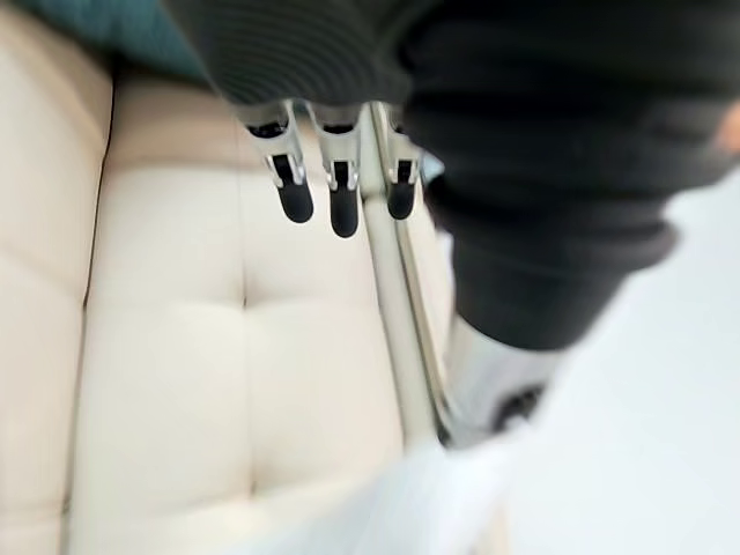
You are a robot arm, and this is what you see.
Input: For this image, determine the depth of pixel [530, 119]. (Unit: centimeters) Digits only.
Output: 4.7
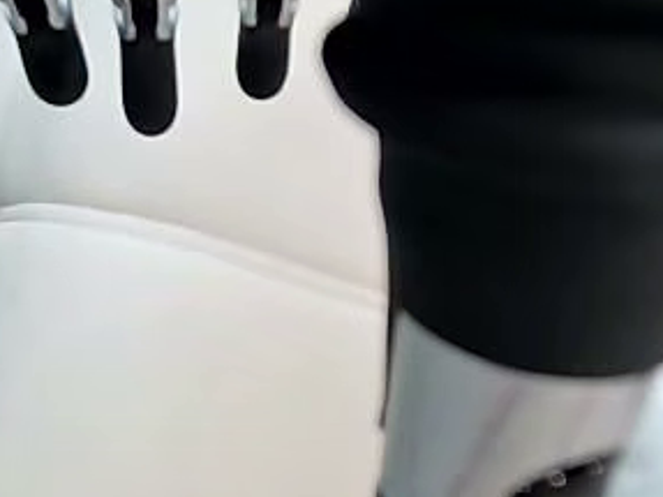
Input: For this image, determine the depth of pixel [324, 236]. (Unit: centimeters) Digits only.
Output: 30.4
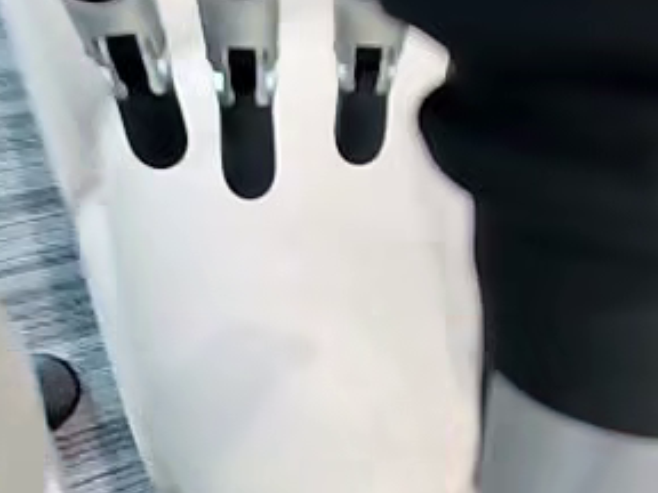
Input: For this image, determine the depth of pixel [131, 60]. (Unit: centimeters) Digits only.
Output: 15.0
